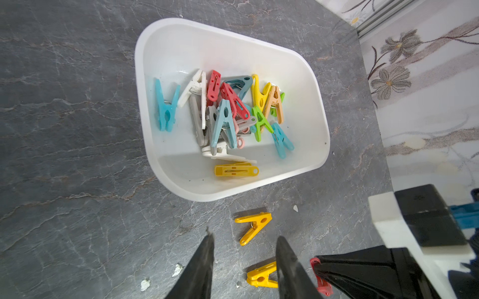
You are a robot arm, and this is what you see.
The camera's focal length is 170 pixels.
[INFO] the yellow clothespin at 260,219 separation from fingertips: 13.9 cm
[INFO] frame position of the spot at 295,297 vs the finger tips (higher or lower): lower
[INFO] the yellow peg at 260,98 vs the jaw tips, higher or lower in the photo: higher
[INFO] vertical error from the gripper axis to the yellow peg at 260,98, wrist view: up by 3.6 cm
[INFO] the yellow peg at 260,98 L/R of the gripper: right
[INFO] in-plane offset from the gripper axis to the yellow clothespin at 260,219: right by 2.3 cm; down by 9.5 cm
